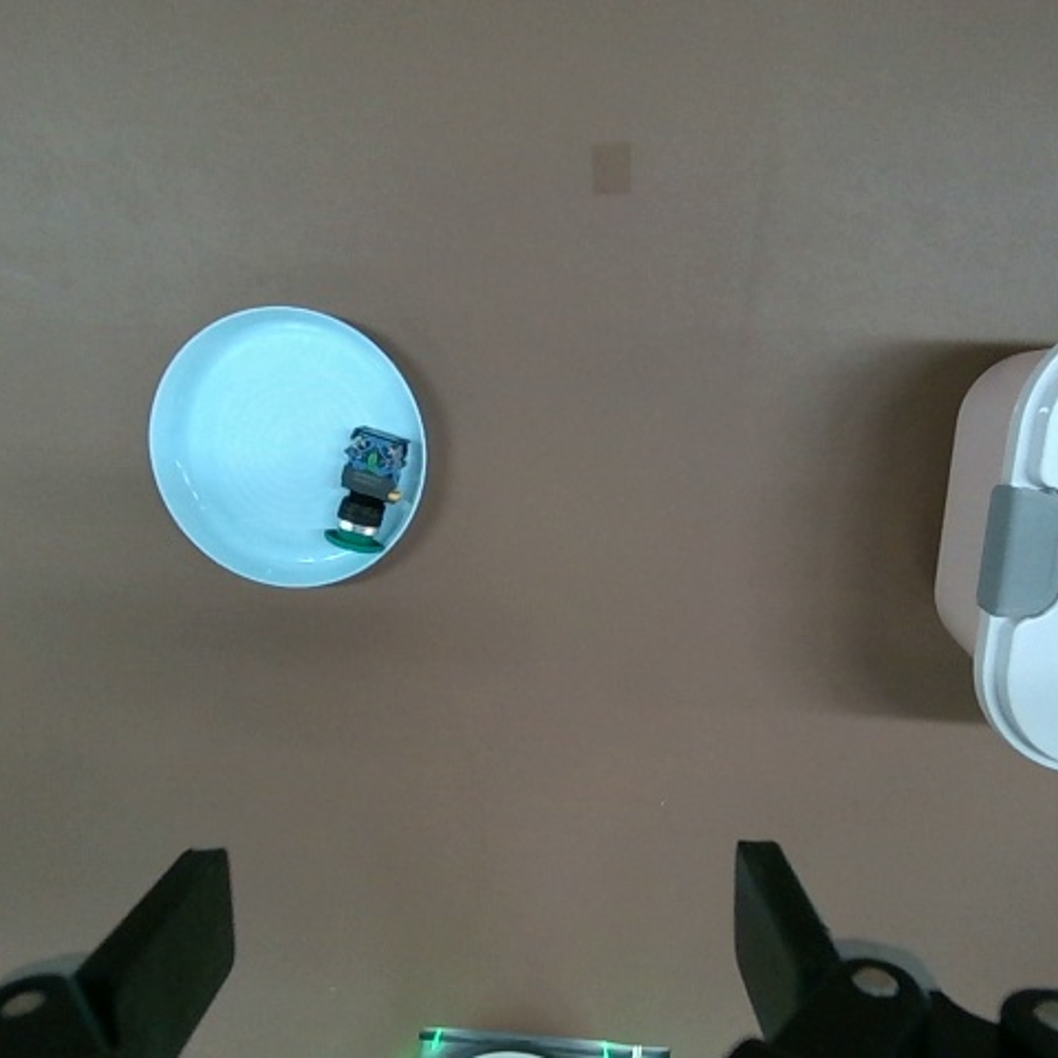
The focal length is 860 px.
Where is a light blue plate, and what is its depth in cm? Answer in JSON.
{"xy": [258, 402], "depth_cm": 56.9}
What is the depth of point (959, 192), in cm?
51.8
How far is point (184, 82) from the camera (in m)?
0.53
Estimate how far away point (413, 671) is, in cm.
60.7
